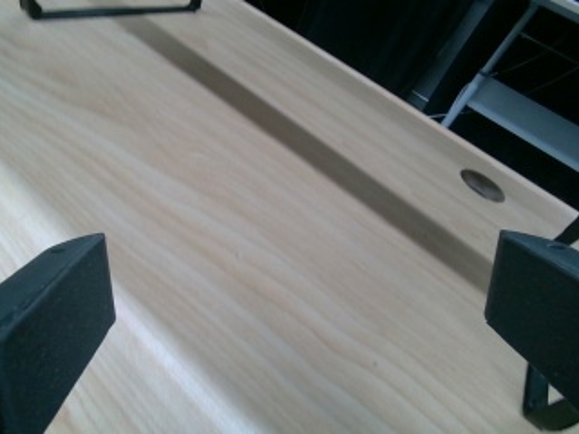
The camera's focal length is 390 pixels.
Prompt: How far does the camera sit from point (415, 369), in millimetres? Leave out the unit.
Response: 199

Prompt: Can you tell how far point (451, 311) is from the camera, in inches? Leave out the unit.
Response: 9.3

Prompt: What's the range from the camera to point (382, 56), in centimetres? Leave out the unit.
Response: 217.5

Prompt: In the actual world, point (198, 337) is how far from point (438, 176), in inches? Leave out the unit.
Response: 10.2

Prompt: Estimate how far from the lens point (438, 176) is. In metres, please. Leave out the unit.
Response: 0.344

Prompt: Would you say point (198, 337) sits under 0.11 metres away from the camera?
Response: no

